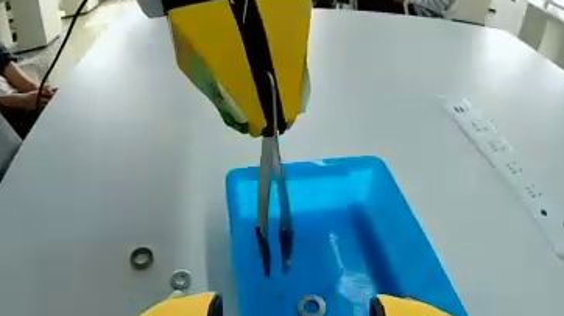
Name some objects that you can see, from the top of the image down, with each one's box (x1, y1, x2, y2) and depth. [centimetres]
- metal ring: [129, 246, 154, 269]; 22.2 cm
- metal ring: [170, 269, 192, 291]; 21.4 cm

